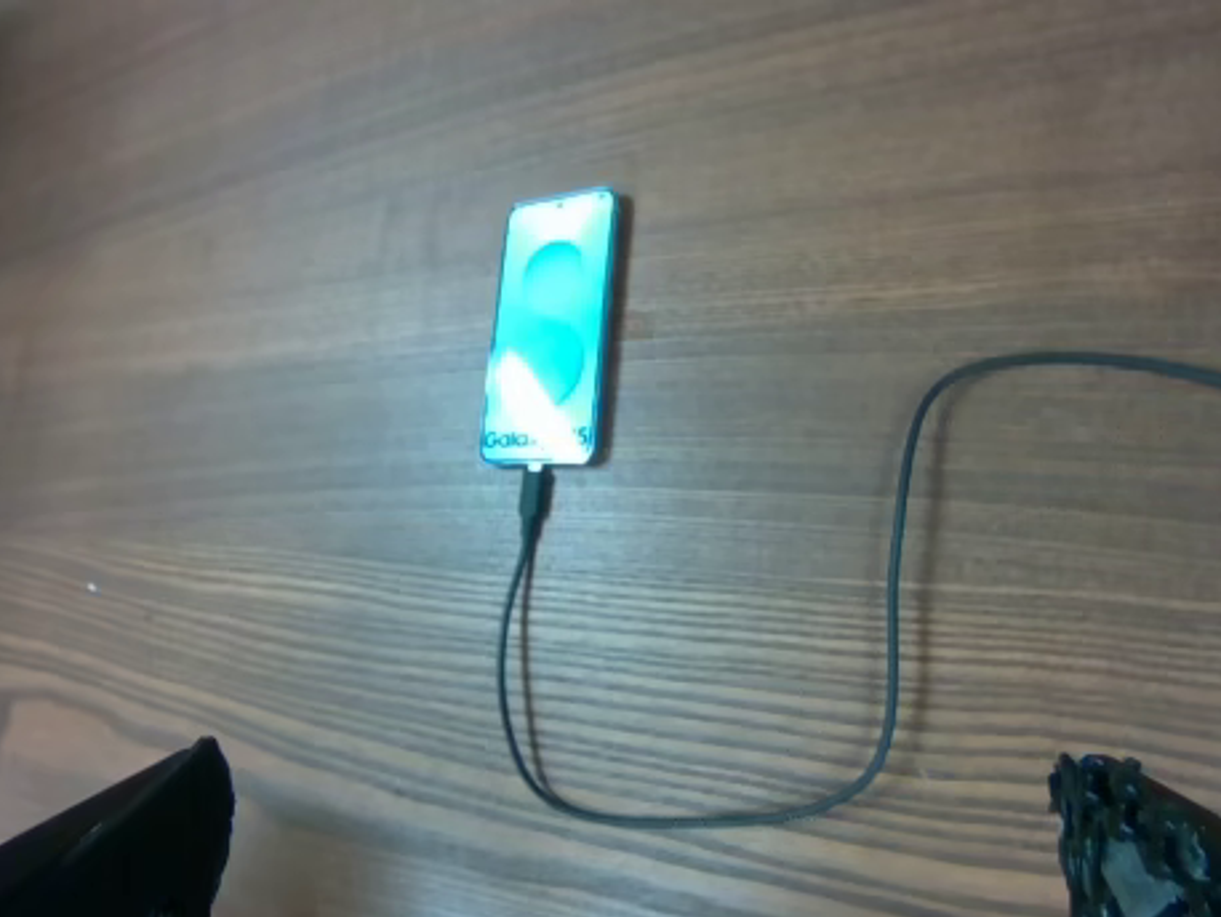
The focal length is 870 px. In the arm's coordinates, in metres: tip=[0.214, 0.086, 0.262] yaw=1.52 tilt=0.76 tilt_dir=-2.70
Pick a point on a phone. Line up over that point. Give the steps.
Phone: at (539, 430)
Spot straight below the gripper: (934, 711)
Error right in the picture ≈ -0.182 m
Error up in the picture ≈ 0.133 m
Picture right, in the arm's axes = (cos(yaw), sin(yaw)) = (cos(1.52), sin(1.52)) = (0.051, 0.999)
Picture up, in the arm's axes = (-sin(yaw), cos(yaw)) = (-0.999, 0.051)
Move = error right × picture right + error up × picture up = -0.182 × (0.051, 0.999) + 0.133 × (-0.999, 0.051) = (-0.142, -0.175) m
Target = tip + move = (0.214, 0.086) + (-0.142, -0.175) = (0.072, -0.089) m
Length of the move = √((-0.142)² + (-0.175)²) = 0.225 m
Already lined up (within 0.02 m)? 0.225 ≥ 0.02, so no
